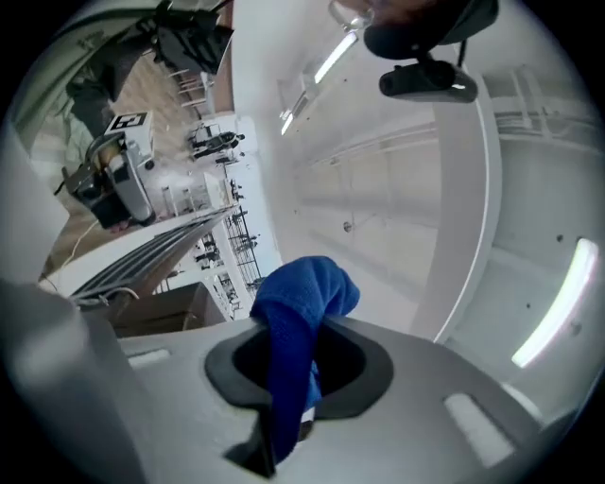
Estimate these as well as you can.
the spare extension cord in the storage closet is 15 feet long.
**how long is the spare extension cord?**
15 feet

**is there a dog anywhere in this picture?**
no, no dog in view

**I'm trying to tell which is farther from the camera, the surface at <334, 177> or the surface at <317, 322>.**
The farther one is the surface at <334, 177>.

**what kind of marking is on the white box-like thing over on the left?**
it has a black and white square pattern, like a printed marker tag.

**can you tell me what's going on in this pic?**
it's a fisheye view from a gripper holding a piece of blue fabric, with a big room, ceiling lights and some equipment tilted around in the background.

